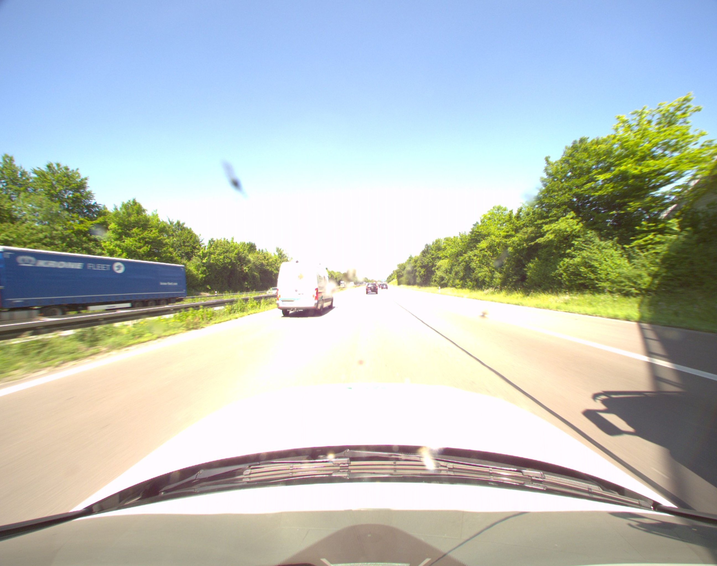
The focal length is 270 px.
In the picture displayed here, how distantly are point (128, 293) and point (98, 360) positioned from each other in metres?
19.8

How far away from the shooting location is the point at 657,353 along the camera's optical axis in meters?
5.60

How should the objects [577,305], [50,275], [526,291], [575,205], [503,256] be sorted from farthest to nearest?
[503,256] > [526,291] > [575,205] > [50,275] > [577,305]

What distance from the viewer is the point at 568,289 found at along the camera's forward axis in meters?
18.5

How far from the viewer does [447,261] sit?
52548 millimetres

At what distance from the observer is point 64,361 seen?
17.8 ft

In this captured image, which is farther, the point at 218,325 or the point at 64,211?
the point at 64,211

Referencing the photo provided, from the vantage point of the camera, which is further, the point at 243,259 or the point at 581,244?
the point at 243,259

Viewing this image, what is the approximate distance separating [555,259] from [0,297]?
108 ft

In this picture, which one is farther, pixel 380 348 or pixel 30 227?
pixel 30 227

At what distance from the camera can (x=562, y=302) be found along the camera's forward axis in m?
17.1

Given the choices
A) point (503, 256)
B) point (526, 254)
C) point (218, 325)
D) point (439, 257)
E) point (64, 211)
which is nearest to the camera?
point (218, 325)

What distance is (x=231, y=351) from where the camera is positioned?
242 inches

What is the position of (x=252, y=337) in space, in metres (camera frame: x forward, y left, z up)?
(7.80, 3.24, -1.61)

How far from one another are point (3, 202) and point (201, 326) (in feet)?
132

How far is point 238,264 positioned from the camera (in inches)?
2355

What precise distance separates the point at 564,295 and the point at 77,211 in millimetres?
52859

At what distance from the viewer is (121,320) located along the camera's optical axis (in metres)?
7.98

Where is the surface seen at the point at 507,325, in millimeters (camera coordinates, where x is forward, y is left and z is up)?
(9231, -4959, -1512)

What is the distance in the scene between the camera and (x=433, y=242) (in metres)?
61.6

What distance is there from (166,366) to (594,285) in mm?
22043

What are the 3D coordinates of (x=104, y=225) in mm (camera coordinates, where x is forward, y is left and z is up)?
(33730, 32568, 6941)

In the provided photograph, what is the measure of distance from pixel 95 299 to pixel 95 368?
18593 mm
